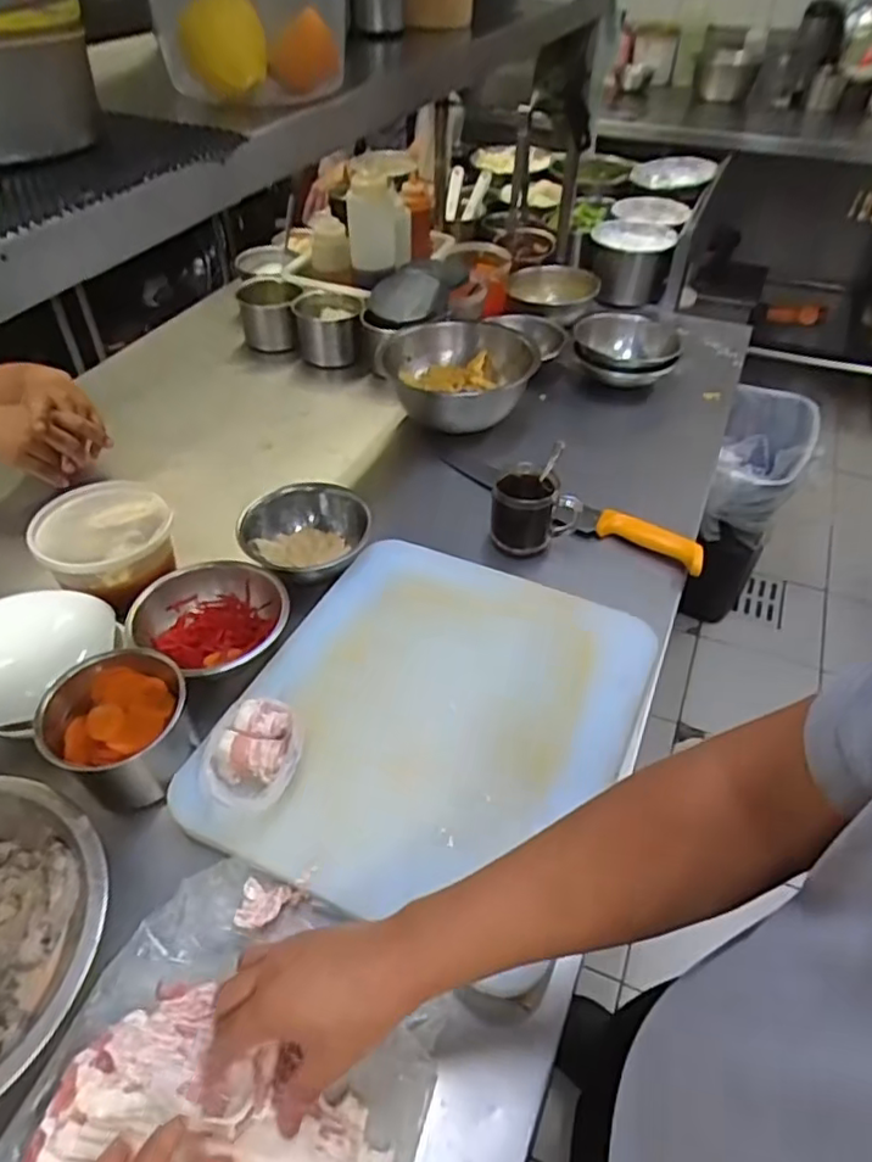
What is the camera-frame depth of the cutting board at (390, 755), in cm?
66.9
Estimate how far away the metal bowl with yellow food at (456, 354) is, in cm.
108.3
